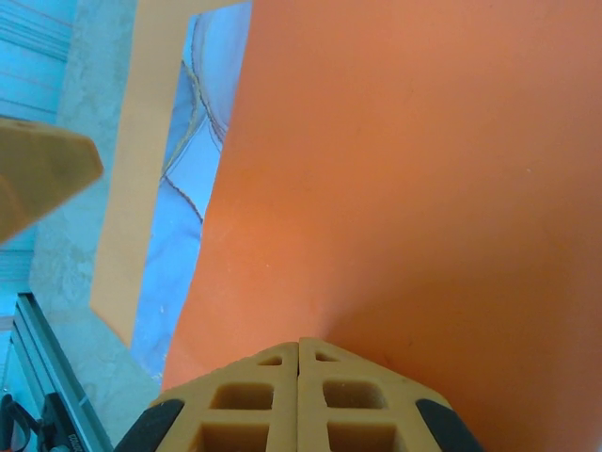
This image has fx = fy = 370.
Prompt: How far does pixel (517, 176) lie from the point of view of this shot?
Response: 7.0 centimetres.

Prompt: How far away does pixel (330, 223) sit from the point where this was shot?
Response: Roughly 9.8 centimetres.

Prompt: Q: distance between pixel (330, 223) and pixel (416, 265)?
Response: Best guess: 2.6 centimetres.

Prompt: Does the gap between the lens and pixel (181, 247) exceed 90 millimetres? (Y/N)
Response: Y

